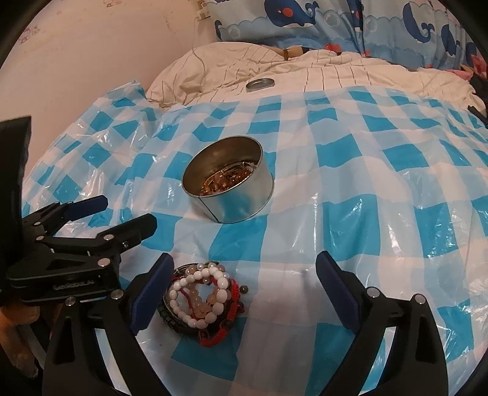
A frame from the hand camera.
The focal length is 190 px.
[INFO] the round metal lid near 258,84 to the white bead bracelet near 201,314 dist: 65.1 cm
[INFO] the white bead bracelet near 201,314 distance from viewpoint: 11.9 cm
